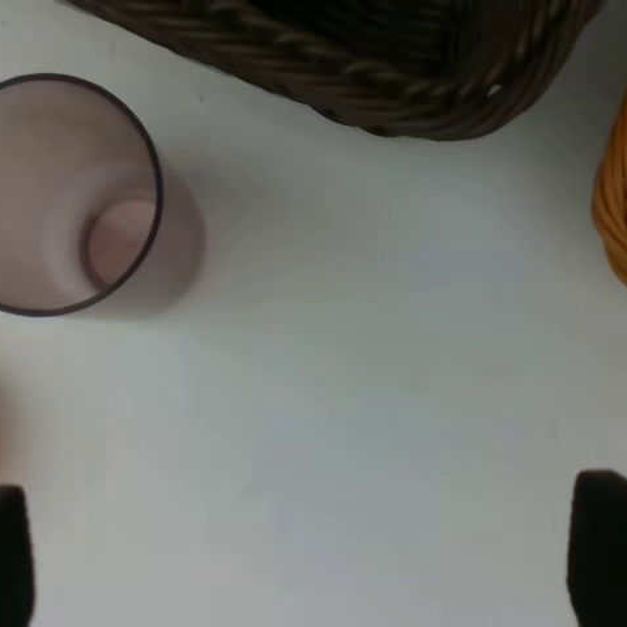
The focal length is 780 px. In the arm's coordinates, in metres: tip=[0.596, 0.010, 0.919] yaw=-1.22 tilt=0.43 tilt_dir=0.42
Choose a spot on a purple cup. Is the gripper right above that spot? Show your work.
Purple cup: at (45, 197)
Where the gripper would land: (297, 413)
Error right in the picture: about -0.088 m
Error up in the picture: about 0.080 m
Picture right, in the arm's axes = (cos(yaw), sin(yaw)) = (cos(-1.22), sin(-1.22)) = (0.344, -0.939)
Picture up, in the arm's axes = (-sin(yaw), cos(yaw)) = (0.939, 0.344)
Move = error right * picture right + error up * picture up = -0.088 * (0.344, -0.939) + 0.080 * (0.939, 0.344) = (0.045, 0.110) m
Goal = tip + move = (0.596, 0.010) + (0.045, 0.110) = (0.641, 0.120) m
Length of the move = sqrt(0.045^2 + 0.110^2) = 0.119 m
Lined up (within 0.02 m)? 0.119 >= 0.02, so no
